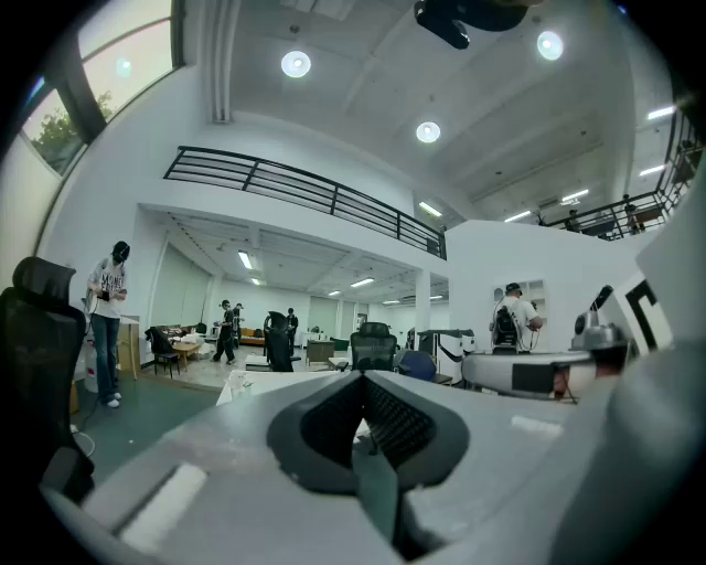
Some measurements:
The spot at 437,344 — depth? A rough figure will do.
~8ft.
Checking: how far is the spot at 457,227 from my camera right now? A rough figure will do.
~12ft.
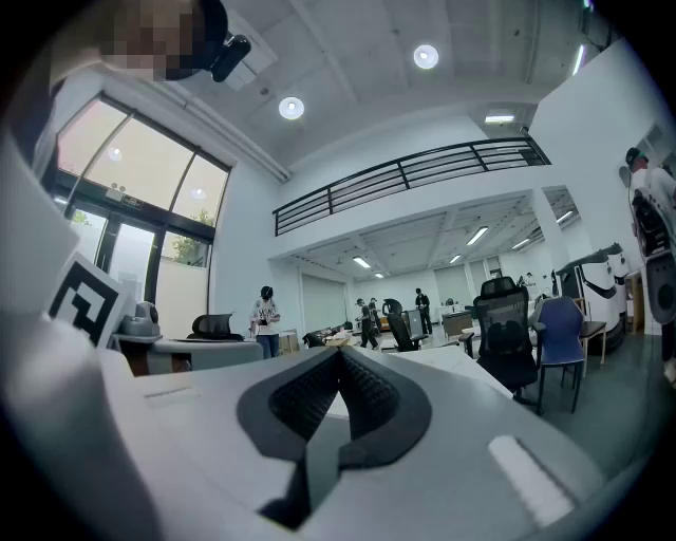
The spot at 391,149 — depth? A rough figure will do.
~9ft.
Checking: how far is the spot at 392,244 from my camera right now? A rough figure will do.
~13ft.
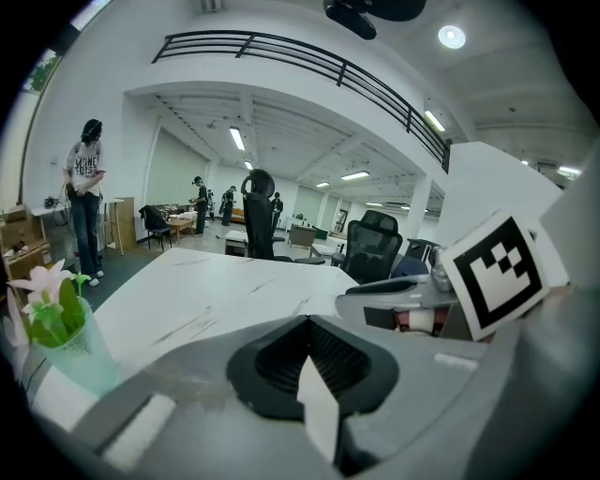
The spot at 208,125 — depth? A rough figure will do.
~6ft.
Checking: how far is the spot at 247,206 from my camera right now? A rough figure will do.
~3ft.
